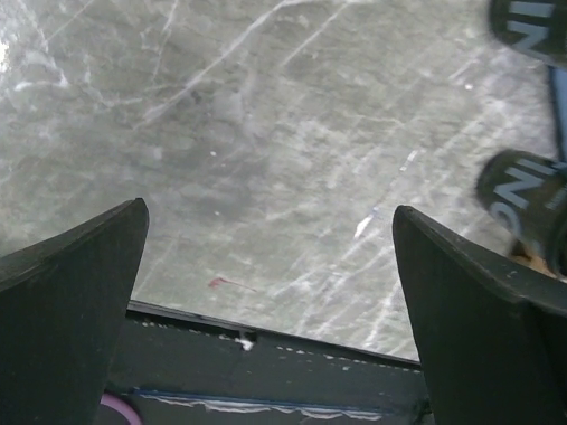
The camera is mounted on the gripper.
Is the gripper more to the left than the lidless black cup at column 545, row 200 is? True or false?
true
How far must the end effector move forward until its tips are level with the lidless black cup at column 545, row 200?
around 10.7cm
